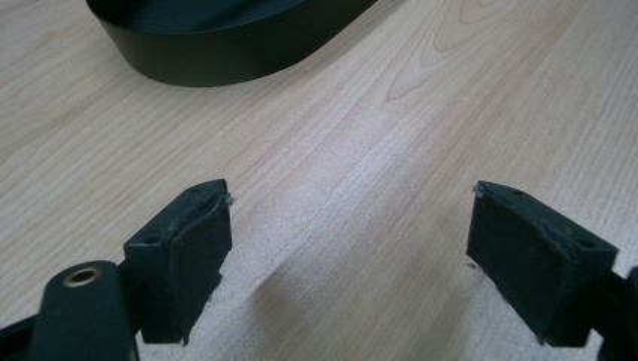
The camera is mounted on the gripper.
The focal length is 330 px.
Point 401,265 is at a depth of 11.8 cm.
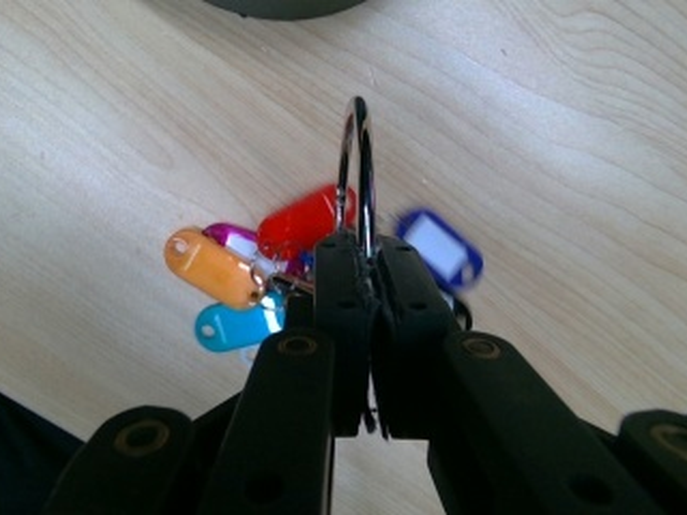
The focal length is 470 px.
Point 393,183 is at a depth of 20.7 cm.
